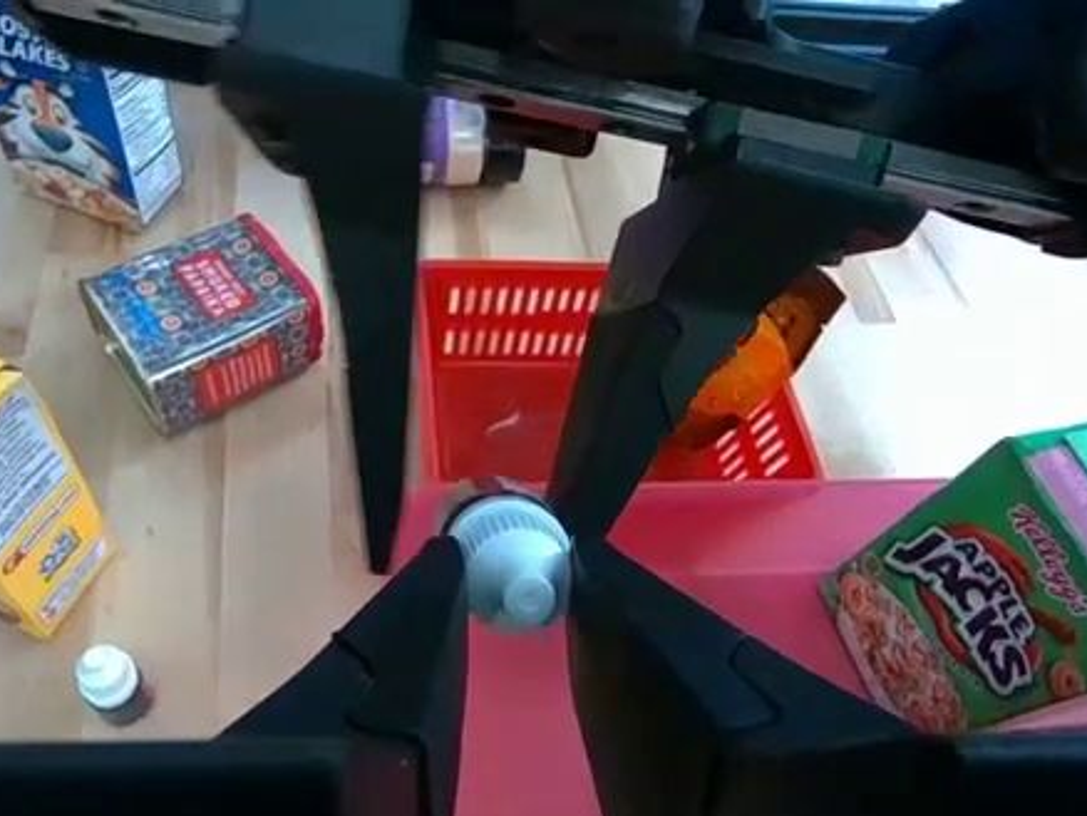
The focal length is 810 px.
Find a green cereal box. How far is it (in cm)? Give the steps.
Position in the image: (1006, 596)
Edges: (997, 445), (1067, 699)
Size in pixels = sqrt((1067 - 997)^2 + (699 - 445)^2) = 263 px
Physical size ≈ 7.7 cm
Depth = focal length * physical size / size in pixels = 810 * 7.7 / 263 = 23.7 cm
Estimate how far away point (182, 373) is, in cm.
31.8
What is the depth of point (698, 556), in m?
0.335
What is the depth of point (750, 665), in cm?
7.0
